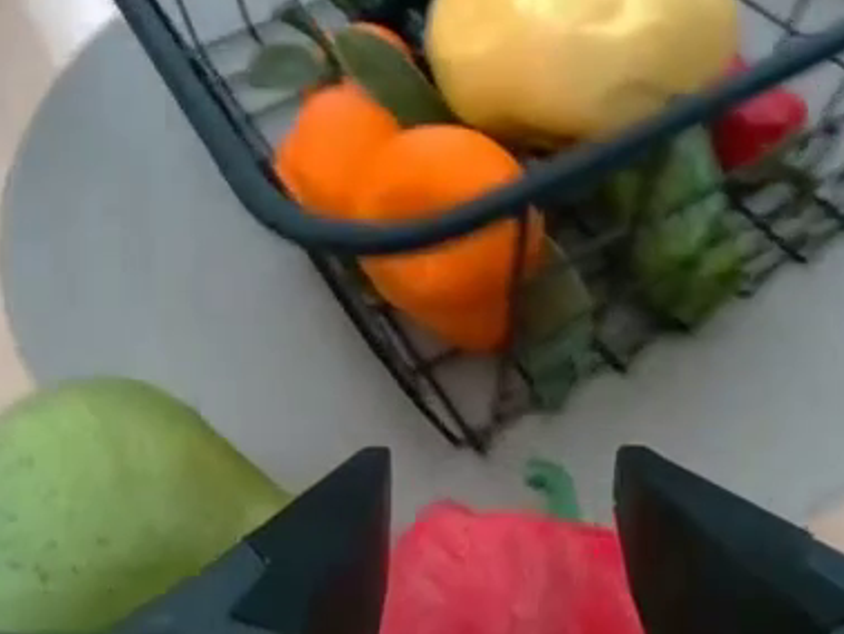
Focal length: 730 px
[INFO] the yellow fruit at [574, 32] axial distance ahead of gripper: 8.6 centimeters
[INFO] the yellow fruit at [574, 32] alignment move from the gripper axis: Right: 1.8 centimeters, up: 6.7 centimeters
